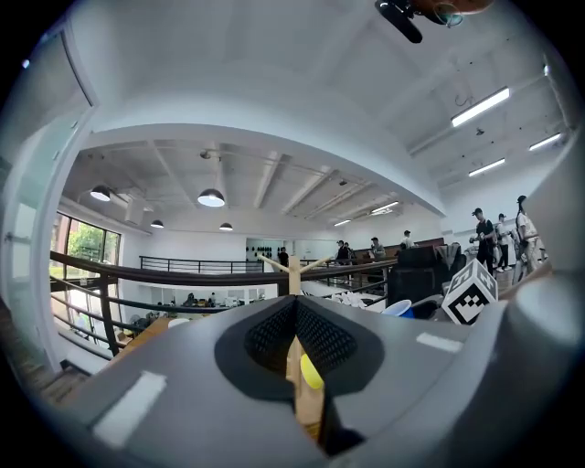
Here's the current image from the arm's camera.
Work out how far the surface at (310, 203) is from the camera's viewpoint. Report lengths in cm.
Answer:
That's 600.2 centimetres.
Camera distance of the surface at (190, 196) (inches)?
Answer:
Estimated at 176.5 inches.
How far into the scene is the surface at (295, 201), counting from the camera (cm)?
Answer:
Its depth is about 560.8 centimetres.
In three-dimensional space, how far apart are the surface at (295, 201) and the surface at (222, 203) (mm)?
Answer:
About 3536 millimetres, straight-line.
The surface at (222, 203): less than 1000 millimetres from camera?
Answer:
Nope
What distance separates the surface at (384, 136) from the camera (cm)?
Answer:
Approximately 209.3 centimetres.
